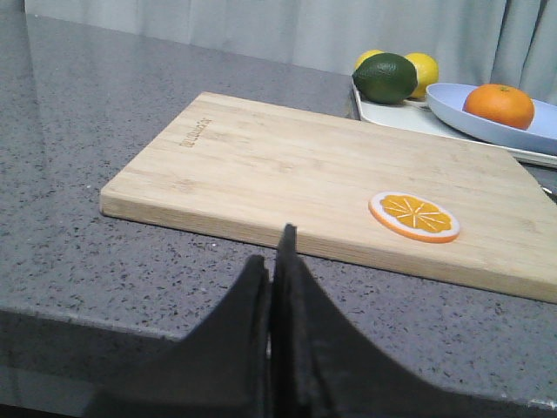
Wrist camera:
The estimated depth of the surface at (487,361) from the camera is 0.204 m.
Looking through the camera, the surface at (107,158) is about 0.322 m away.
The distance from the camera to the surface at (104,364) is 0.193 m.
Comparing the surface at (195,270) and the surface at (279,139), the smaller distance from the camera belongs to the surface at (195,270).
Measured from the camera, the surface at (442,38) is 0.725 m away.
